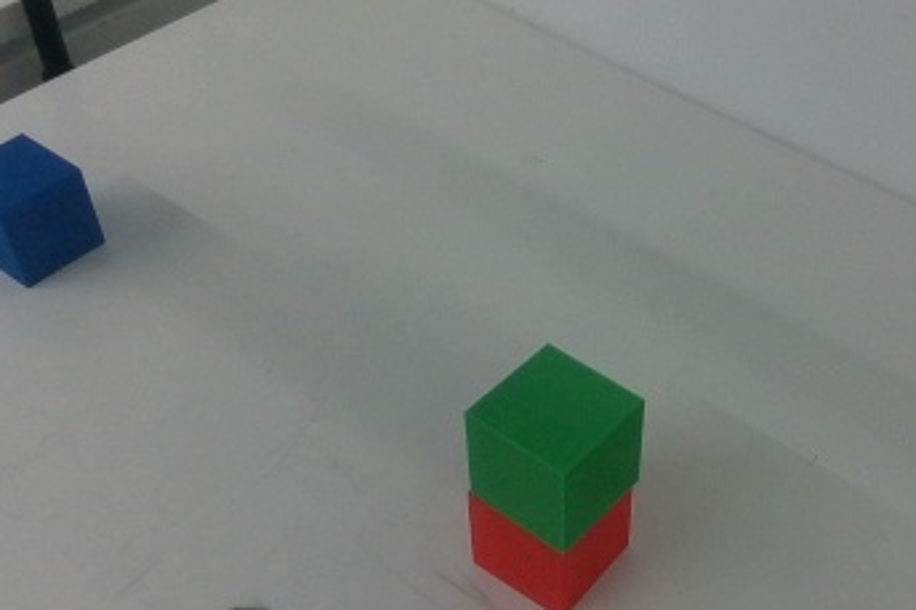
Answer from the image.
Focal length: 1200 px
(1) Going to the blue cube seen at x=19, y=187 after the green cube seen at x=557, y=422, would the gripper head left or right?
Solution: left
(2) If the green cube seen at x=557, y=422 were pushed directly away from the blue cube seen at x=19, y=187, would it move to the left or right in the image?
Solution: right
